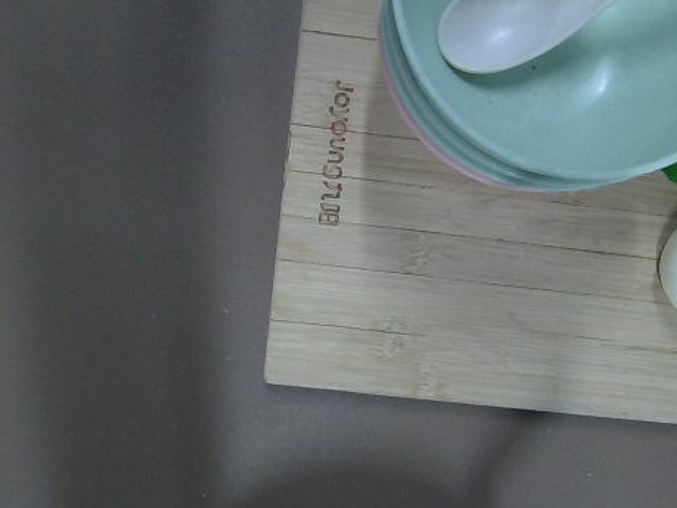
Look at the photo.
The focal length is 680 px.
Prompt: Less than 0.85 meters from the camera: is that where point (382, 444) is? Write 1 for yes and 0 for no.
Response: 1

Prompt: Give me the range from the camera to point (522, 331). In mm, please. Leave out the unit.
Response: 344

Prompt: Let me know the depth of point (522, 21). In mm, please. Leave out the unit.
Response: 262

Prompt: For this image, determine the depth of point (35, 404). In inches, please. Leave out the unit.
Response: 14.0

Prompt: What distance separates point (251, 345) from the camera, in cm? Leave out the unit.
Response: 35.6

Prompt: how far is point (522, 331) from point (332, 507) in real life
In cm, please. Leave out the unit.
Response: 13.9

